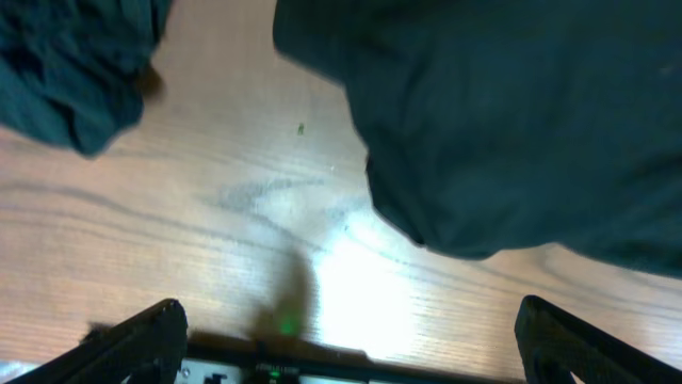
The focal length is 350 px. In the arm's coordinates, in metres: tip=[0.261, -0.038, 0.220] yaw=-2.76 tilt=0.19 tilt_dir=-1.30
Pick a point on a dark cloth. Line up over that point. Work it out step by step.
Dark cloth: pixel (77, 43)
Spot straight below the gripper: (337, 162)
Error right in the picture ≈ -0.181 m
Error up in the picture ≈ 0.092 m
Picture right, in the arm's axes = (cos(yaw), sin(yaw)) = (cos(-2.76), sin(-2.76)) = (-0.928, -0.372)
Picture up, in the arm's axes = (-sin(yaw), cos(yaw)) = (0.372, -0.928)
Move = error right × picture right + error up × picture up = -0.181 × (-0.928, -0.372) + 0.092 × (0.372, -0.928) = (0.202, -0.018) m
Target = tip + move = (0.261, -0.038) + (0.202, -0.018) = (0.463, -0.056) m
Distance to move = √(0.202² + (-0.018)²) = 0.203 m
Already lined up (within 0.02 m)? 0.203 ≥ 0.02, so no
